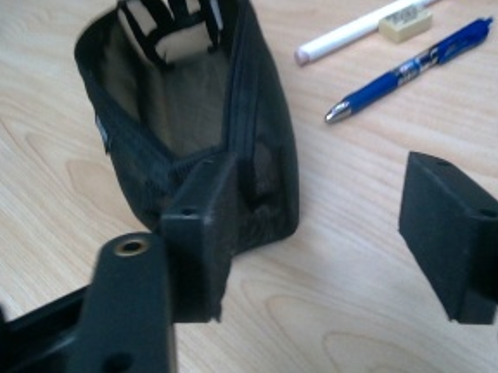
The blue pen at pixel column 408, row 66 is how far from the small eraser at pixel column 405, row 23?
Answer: 5.0 cm
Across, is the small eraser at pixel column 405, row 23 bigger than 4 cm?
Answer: no
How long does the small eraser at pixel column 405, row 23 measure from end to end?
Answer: 3.6 cm
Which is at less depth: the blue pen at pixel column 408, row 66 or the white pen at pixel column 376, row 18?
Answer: the blue pen
